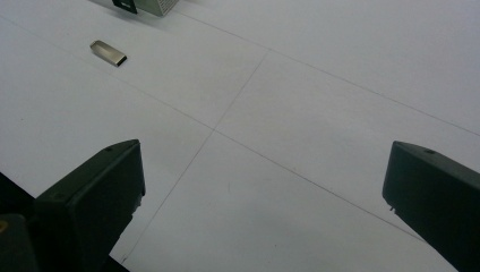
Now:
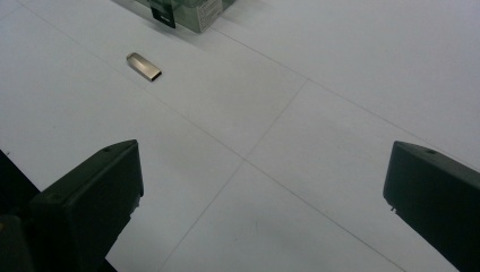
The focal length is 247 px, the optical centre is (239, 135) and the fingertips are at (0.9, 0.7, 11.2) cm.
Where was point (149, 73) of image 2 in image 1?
[114, 58]
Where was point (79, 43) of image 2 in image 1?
[40, 36]
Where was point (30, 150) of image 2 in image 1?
out of view
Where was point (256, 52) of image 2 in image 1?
[218, 30]
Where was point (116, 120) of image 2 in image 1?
[85, 107]
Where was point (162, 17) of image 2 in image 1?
[123, 4]
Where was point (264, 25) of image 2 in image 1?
[224, 3]
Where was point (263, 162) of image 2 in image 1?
[231, 130]
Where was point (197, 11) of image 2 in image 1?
out of view
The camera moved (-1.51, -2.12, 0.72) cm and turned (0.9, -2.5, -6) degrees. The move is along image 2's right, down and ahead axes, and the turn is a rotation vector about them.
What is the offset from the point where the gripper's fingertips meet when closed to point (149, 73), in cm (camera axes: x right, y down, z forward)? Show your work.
In image 1: (114, 58)
Lens distortion: small
Without the rotation = (114, 58) rotated by (-0.9, 2.5, 6) degrees = (136, 52)
Disparity in y = 52 − 73 = -21 px
Pixels from centre = 52 − 135 = -83 px
Depth = (focal length × move down − pixels from centre × move ahead) ÷ disparity = (247 × (-2.12) − (-83) × 0.72) ÷ (-21) = (-523.64 − (-59.76)) ÷ (-21) = -463.88 ÷ (-21) = 22.1 cm
Right of the camera = (x − centre x) × depth ÷ focal length = (149 − 239) × 22.1 ÷ 247 = -8.1 cm
Down from the camera = (y − centre y) × depth ÷ focal length = (73 − 135) × 22.1 ÷ 247 = -5.5 cm
From the fingertips = (right, down, depth) − fingertips = (-8.1, -5.5, 22.1) − (0.9, 0.7, 11.2) = (-9.0, -6.2, 10.9) cm
If I closed now, would that point be between the fingertips? no
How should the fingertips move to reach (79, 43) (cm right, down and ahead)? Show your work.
In image 1: (40, 36)
Lens distortion: small
Without the rotation = (40, 36) rotated by (-0.9, 2.5, 6) degrees = (69, 25)
Disparity in y = 25 − 43 = -18 px
Pixels from centre = 25 − 135 = -110 px
Depth = (focal length × move down − pixels from centre × move ahead) ÷ disparity = (247 × (-2.12) − (-110) × 0.72) ÷ (-18) = (-523.64 − (-79.2)) ÷ (-18) = -444.44 ÷ (-18) = 24.7 cm
Right of the camera ≈ -16.2 cm
Down from the camera ≈ -9.3 cm
From the fingertips = (right, down, depth) − fingertips = (-16.2, -9.3, 24.7) − (0.9, 0.7, 11.2) = (-17.1, -10.0, 13.5) cm
If I closed now, would that point be between the fingertips? no
